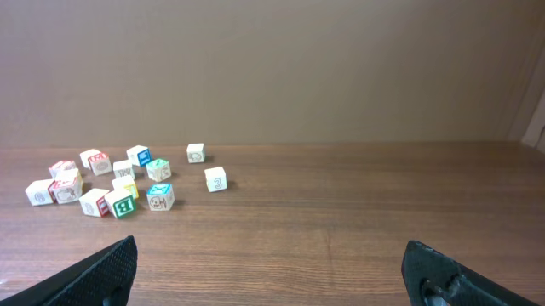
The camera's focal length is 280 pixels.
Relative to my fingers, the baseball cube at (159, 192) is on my left.
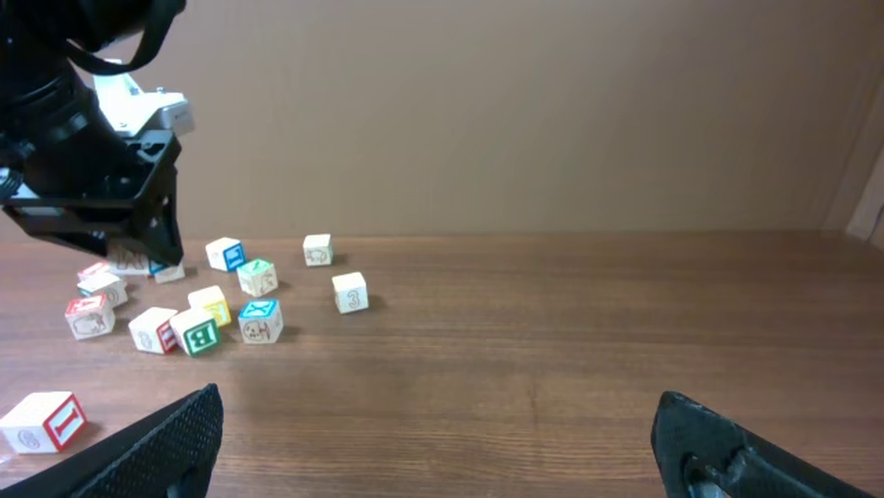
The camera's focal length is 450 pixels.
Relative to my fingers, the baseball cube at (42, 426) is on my left.
